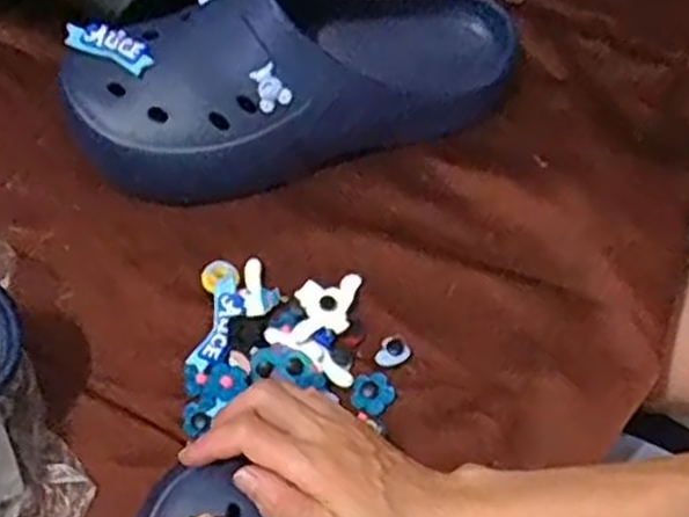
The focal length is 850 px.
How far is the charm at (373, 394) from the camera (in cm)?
50.6
